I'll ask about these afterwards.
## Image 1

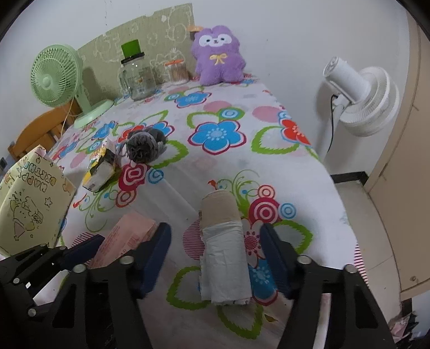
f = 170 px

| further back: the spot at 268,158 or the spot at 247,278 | the spot at 268,158 |
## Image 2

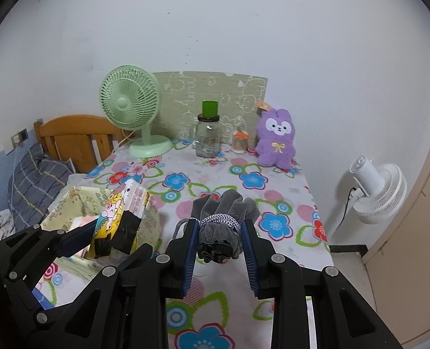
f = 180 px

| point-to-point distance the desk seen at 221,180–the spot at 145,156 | 29.5 centimeters |
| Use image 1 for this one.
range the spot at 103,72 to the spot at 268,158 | 67.2 centimeters |
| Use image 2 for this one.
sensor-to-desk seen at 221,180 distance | 50.7 centimeters |
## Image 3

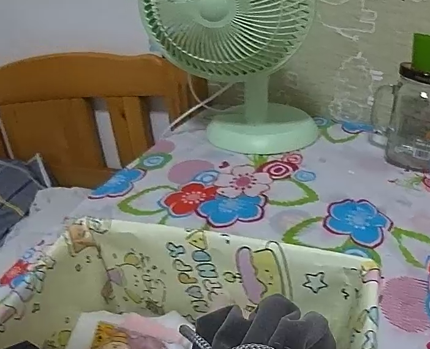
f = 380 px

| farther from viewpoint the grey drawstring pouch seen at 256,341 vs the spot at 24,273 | the spot at 24,273 |
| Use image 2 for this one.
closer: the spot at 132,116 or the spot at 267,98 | the spot at 132,116 |
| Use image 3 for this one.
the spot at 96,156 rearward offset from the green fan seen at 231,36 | 49.4 centimeters |
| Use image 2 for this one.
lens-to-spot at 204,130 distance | 56.3 centimeters |
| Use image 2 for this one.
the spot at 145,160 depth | 58.7 centimeters |
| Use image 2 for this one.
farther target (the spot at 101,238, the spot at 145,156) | the spot at 145,156 |
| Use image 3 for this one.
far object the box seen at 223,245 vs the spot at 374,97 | the spot at 374,97 |
